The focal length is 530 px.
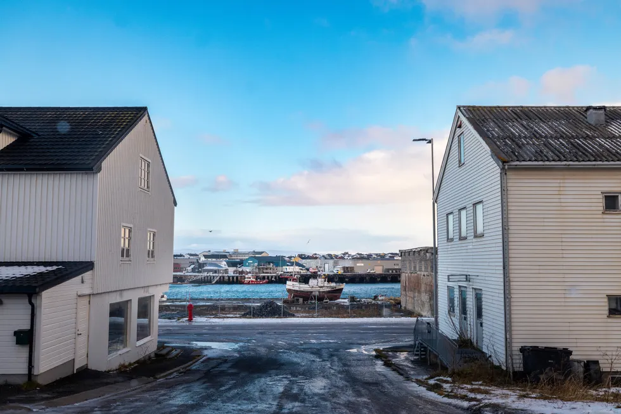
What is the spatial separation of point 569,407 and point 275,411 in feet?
20.8

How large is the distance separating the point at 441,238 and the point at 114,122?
15482 mm

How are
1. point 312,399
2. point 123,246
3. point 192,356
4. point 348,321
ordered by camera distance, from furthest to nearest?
point 348,321
point 192,356
point 123,246
point 312,399

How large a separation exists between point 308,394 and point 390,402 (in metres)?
2.49

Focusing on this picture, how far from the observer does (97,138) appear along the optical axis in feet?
61.3

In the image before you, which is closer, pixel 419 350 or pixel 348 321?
pixel 419 350

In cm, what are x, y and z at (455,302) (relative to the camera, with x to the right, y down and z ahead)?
(632, 413, 2284)

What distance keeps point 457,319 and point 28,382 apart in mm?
16194

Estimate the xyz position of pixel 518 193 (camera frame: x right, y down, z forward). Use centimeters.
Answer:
(688, -44, 1742)

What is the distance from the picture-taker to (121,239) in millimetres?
19125

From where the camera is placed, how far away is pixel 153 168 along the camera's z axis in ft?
75.1

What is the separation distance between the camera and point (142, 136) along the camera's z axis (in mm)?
21516

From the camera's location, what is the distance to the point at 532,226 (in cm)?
1736

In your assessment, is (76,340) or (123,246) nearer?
(76,340)

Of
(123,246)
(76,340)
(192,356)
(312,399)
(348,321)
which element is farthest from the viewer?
(348,321)

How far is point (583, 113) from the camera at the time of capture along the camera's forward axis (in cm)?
2216

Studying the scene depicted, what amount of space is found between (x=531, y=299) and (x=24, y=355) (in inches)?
596

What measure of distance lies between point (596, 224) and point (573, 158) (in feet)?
7.65

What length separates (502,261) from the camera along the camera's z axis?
17.3 metres

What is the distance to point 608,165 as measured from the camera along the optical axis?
17.2 m

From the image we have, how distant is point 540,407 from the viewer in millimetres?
11055

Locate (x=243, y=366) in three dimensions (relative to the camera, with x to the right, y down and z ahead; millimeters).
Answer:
(-2647, 6264, 20625)

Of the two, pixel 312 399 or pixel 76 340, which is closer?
pixel 312 399
